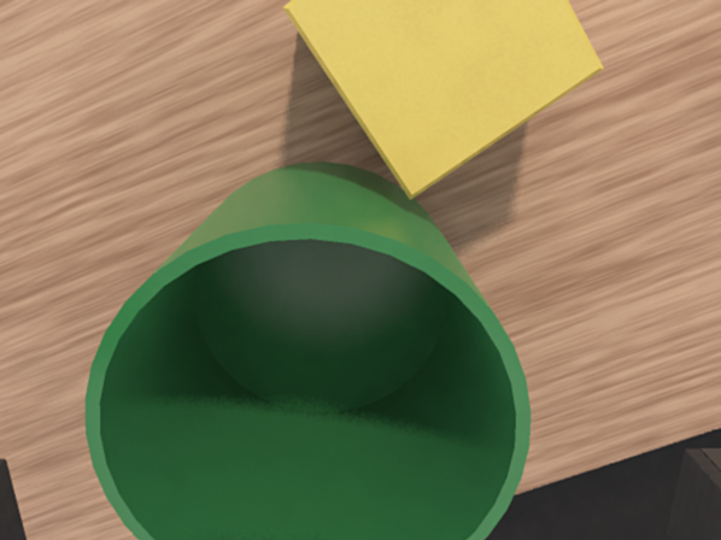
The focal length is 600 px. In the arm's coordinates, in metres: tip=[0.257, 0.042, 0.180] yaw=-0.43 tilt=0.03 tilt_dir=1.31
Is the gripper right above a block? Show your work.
Block: pixel (444, 71)
Going straight down, the gripper lands at: (342, 274)
Offset right in the picture ~ 0.022 m
Offset up in the picture ~ 0.062 m
Picture right, in the arm's axes = (cos(yaw), sin(yaw)) = (cos(-0.43), sin(-0.43)) = (0.909, -0.417)
Picture up, in the arm's axes = (-sin(yaw), cos(yaw)) = (0.417, 0.909)
Move = offset right * picture right + offset up * picture up = 0.022 * (0.909, -0.417) + 0.062 * (0.417, 0.909) = (0.046, 0.047) m
New position = tip + move = (0.257, 0.042) + (0.046, 0.047) = (0.303, 0.089) m
Length of the move = sqrt(0.046**2 + 0.047**2) = 0.066 m
Lined up (within 0.02 m)? 0.066 >= 0.02, so no
